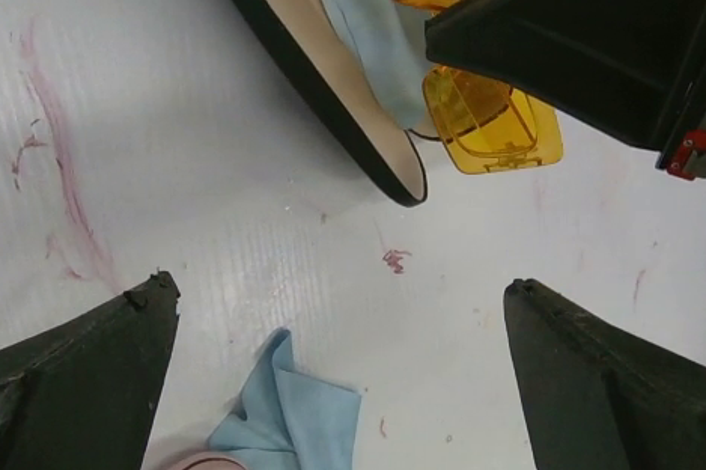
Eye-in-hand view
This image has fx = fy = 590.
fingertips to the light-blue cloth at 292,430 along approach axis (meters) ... 0.019
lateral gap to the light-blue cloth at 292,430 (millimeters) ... 29 left
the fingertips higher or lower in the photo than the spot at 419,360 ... higher
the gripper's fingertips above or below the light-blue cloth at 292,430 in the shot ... above
